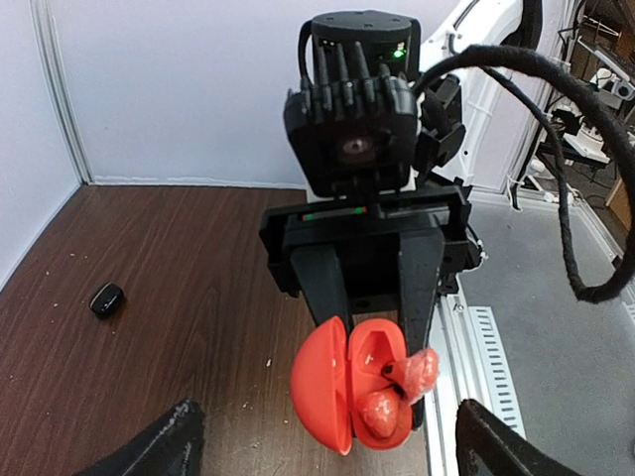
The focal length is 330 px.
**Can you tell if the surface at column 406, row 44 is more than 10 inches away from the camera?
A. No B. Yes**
A

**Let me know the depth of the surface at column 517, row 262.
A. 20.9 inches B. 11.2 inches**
A

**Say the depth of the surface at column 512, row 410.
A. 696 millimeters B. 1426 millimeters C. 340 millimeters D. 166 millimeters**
C

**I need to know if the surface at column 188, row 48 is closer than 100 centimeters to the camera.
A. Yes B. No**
A

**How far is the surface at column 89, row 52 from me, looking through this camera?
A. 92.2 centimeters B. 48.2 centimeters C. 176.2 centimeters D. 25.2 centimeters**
B

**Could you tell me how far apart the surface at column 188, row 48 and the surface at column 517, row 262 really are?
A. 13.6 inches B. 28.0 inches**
B

